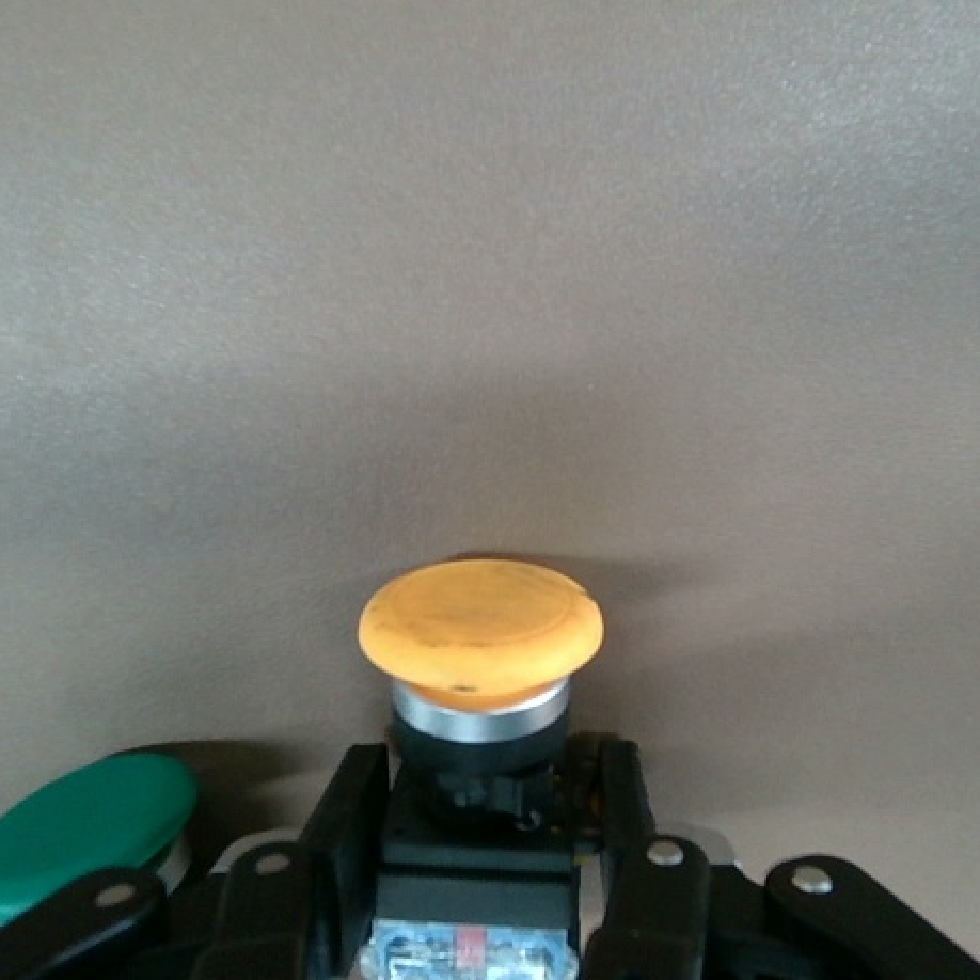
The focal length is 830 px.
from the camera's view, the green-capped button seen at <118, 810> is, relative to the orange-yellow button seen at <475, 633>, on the left.
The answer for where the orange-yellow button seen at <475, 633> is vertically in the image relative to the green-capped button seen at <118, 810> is up.
